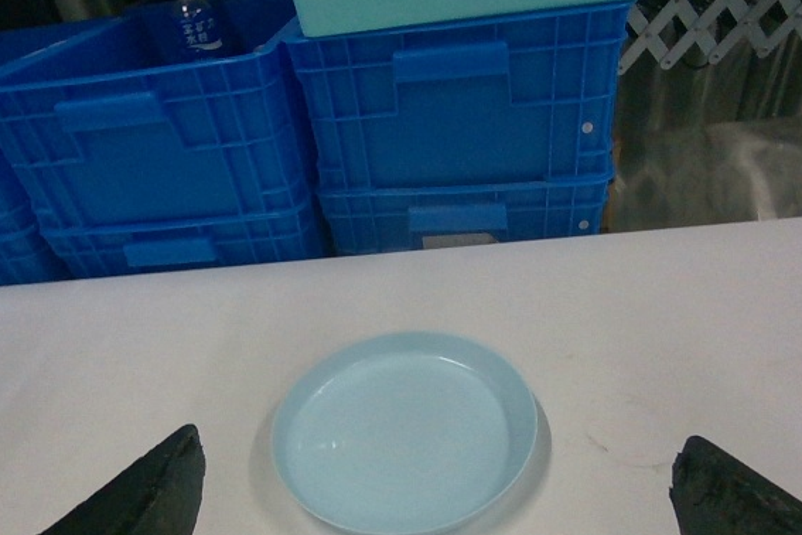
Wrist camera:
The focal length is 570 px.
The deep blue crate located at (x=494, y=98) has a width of 15 cm.
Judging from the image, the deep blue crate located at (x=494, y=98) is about 29 cm long.
